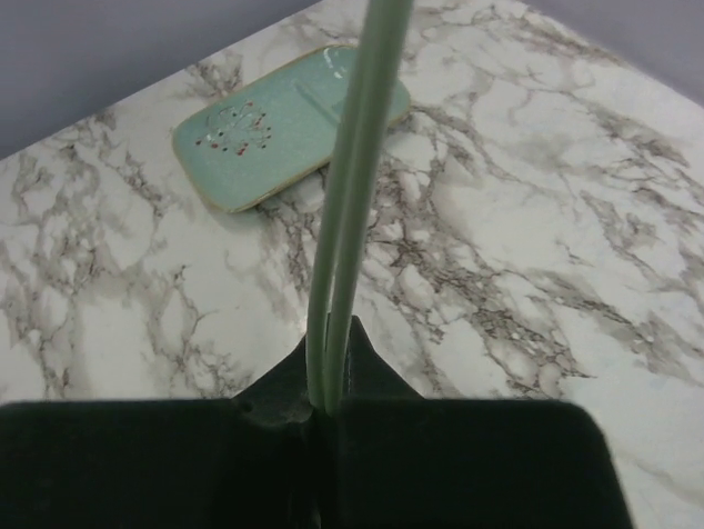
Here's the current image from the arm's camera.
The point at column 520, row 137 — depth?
The point at column 520, row 137 has a depth from the camera of 414 mm.
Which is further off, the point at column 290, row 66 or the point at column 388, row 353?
Ranking the point at column 290, row 66 and the point at column 388, row 353 by depth, the farther comes out as the point at column 290, row 66.
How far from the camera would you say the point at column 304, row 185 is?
From the viewpoint of this photo, the point at column 304, row 185 is 408 mm away.
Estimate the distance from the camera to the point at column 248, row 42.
The point at column 248, row 42 lies at roughly 521 mm from the camera.
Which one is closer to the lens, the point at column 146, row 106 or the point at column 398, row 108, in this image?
Depth-wise, of the point at column 146, row 106 and the point at column 398, row 108, the nearer is the point at column 398, row 108.
